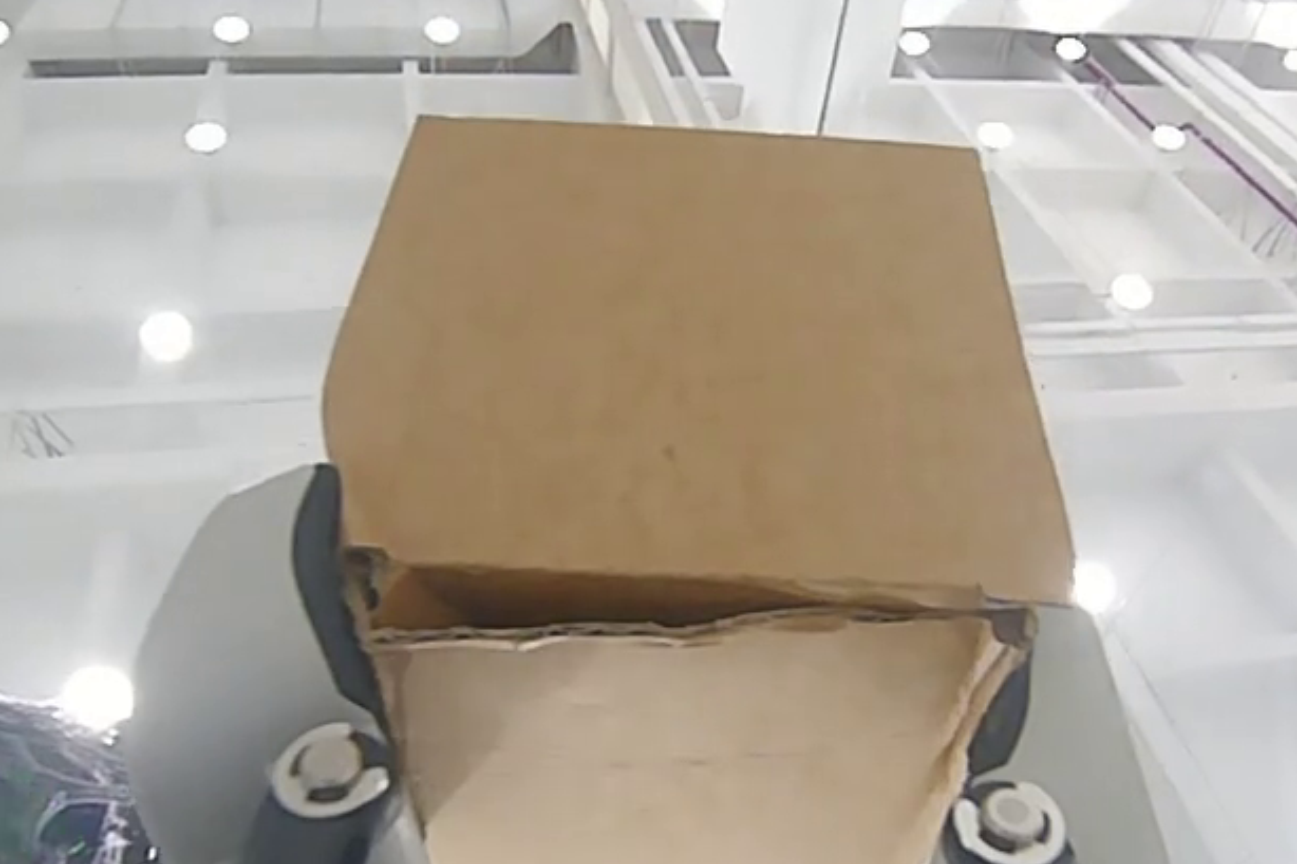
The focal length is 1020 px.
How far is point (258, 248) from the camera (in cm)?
753.6
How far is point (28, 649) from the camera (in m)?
6.154
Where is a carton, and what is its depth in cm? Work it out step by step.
Position in the image: (708, 533)
Endpoints: (346, 497), (1062, 506)
Span in the image = √((1062 − 346)² + (506 − 497)²) = 716 px
Physical span ≈ 7.1 cm
Distance = focal length × physical span ÷ span in the image = 1020 × 7.1 ÷ 716 = 10.1 cm
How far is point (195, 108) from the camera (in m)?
7.856
